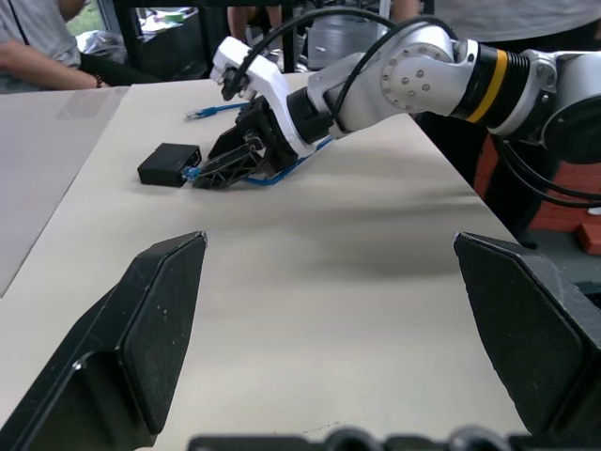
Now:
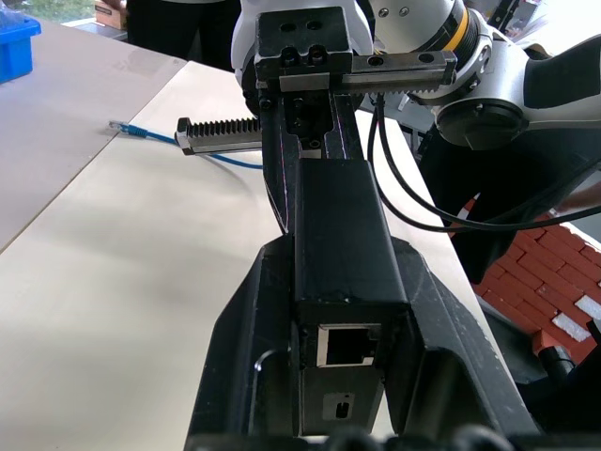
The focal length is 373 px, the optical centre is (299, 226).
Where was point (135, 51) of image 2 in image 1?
[73, 95]
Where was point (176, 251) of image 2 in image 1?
hidden
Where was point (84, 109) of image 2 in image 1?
[30, 174]
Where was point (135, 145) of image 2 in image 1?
[90, 193]
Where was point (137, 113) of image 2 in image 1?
[87, 158]
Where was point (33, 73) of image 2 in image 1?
out of view
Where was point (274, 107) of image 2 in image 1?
moved
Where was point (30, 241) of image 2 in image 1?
out of view
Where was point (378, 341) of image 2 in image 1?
on the gripper
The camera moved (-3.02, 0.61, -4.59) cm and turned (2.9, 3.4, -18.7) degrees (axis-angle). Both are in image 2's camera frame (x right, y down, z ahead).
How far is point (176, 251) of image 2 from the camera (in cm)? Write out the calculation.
Match in image 1: hidden, so can't triangulate
Depth ≈ 29.8 cm
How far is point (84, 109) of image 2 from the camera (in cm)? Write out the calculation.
Match in image 1: (30, 174)
Lens distortion: small
Corrected for the turn = (30, 174) rotated by (-2.9, -3.4, 18.7) degrees = (28, 101)
Shift in x = 28 - 84 = -56 px
Pixels from centre = 28 - 299 = -271 px
Depth = (focal length × move right - pixels from centre × move ahead) / shift = (373 × (-3.02) - (-271) × (-4.59)) / (-56) = (-1126.46 - 1243.89) / (-56) = -2370.35 / (-56) = 42.3 cm
